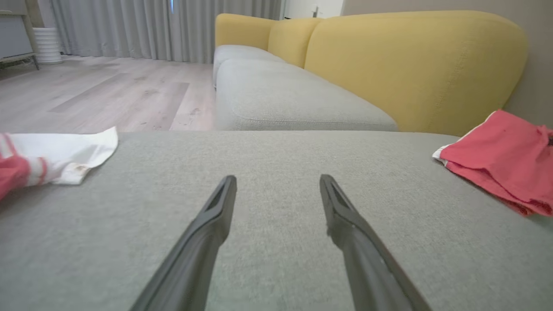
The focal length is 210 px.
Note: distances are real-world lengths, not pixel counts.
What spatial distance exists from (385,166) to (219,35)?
8.891ft

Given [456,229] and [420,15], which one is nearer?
[456,229]

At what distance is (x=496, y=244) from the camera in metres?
0.193

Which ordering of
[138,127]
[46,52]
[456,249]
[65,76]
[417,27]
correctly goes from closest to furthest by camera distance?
1. [456,249]
2. [417,27]
3. [138,127]
4. [65,76]
5. [46,52]

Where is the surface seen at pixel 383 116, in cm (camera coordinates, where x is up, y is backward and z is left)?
(15.3, -67.1, -34.1)

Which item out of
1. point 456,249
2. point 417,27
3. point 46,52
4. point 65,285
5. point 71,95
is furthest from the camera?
point 46,52

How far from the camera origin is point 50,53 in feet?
6.904

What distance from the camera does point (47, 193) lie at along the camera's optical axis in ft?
0.587

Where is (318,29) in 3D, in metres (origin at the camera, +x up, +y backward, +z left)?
(0.861, -1.326, -0.267)

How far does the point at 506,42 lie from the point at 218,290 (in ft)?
2.866

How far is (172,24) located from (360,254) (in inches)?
146.98

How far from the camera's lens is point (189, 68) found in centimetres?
267.8

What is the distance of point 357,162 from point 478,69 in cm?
58.1

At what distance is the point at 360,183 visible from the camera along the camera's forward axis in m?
0.245

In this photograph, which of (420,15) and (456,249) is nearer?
(456,249)

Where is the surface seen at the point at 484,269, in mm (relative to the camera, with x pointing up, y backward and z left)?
(-88, -168, -175)

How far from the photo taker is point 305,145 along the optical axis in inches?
12.83

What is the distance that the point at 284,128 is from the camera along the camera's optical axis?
0.557 m

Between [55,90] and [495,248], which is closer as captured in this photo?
[495,248]

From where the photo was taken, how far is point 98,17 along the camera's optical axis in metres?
2.608

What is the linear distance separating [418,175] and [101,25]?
3923 mm

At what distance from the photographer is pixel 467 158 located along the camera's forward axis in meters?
0.299

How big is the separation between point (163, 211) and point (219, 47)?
2511 millimetres
